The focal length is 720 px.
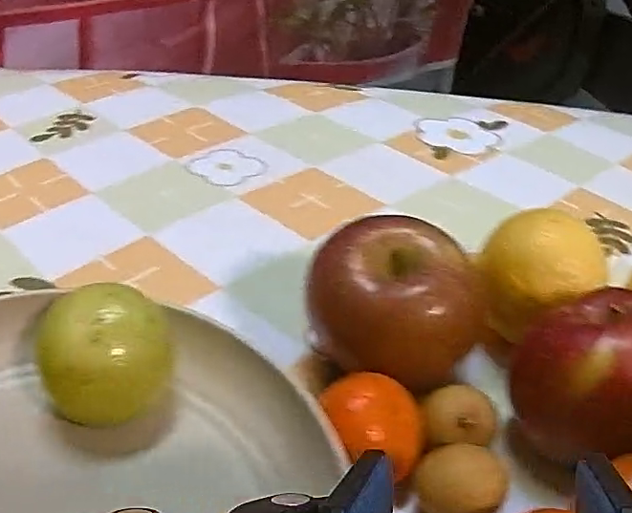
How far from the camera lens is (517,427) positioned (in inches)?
9.88

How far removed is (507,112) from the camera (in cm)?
49.8

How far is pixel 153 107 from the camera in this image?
46.0cm

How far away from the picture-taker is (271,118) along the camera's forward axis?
0.456 meters

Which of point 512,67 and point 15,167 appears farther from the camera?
point 512,67

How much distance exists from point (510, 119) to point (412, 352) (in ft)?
1.001

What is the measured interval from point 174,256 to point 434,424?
154 millimetres

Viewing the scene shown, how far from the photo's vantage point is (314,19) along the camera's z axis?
3.628ft

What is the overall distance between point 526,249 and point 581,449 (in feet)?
0.270

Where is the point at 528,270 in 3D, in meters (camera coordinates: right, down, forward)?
(0.079, 0.005, 0.260)

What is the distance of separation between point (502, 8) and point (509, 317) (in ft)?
4.142

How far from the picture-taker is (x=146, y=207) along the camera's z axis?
36.0 centimetres

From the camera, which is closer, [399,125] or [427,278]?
[427,278]

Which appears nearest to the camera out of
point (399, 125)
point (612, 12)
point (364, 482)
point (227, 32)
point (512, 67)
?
point (364, 482)

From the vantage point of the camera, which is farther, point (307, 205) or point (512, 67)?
point (512, 67)

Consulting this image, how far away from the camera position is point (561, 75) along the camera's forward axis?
134.9 centimetres

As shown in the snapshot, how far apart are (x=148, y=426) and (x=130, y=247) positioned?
0.116m

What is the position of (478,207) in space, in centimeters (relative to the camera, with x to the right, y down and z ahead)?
(8.7, -2.7, 38.1)

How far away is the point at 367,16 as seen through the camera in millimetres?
1177

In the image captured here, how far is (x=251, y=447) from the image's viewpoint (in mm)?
230

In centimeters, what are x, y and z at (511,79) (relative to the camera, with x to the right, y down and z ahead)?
(39.7, -37.5, 143.2)

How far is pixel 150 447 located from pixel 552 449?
0.134m

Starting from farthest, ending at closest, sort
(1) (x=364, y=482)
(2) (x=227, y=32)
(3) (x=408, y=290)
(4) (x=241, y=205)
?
(2) (x=227, y=32), (4) (x=241, y=205), (3) (x=408, y=290), (1) (x=364, y=482)
